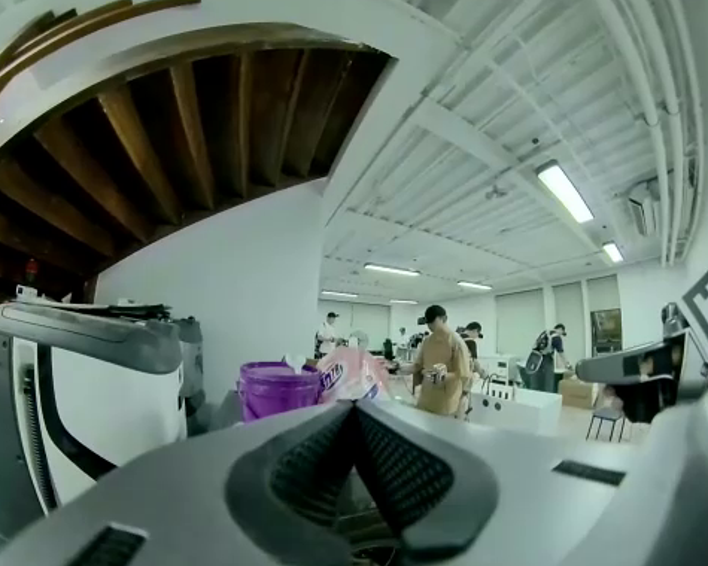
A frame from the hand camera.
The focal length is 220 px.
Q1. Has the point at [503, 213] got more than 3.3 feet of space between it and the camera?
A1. Yes.

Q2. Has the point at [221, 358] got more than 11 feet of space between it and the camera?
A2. No.

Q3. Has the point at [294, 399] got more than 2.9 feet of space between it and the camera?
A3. No.

